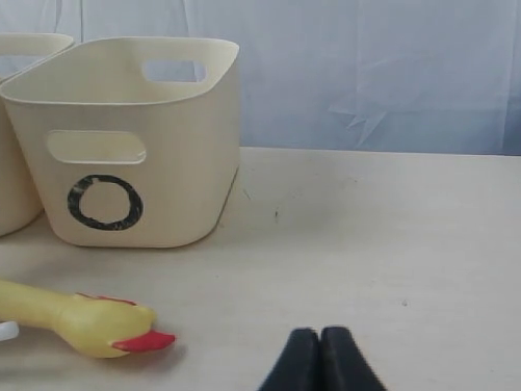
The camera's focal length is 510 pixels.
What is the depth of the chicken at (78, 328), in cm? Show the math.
Real size ≈ 3.8 cm
Edge pixels: (75, 348), (84, 295)
Size in pixels = √((84 − 75)² + (348 − 295)²) = 54 px
Depth = focal length × real size ÷ size in pixels = 510 × 3.8 ÷ 54 = 35.9 cm
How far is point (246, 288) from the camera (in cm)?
43.9
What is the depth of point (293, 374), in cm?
9.3
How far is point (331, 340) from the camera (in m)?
0.108
